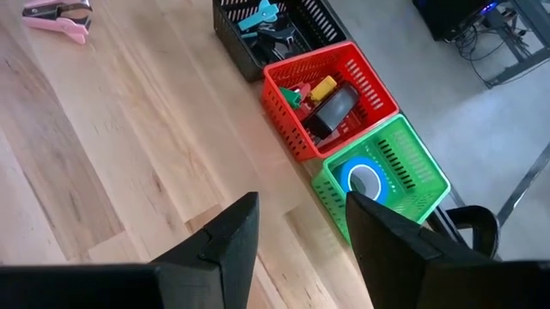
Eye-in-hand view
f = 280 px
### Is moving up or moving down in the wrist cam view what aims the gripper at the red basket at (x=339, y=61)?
up

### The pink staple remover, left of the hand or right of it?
left

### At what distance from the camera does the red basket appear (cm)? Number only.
37.9

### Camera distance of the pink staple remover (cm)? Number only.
26.4

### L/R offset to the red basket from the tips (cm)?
right 6.9

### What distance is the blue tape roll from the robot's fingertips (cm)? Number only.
20.3

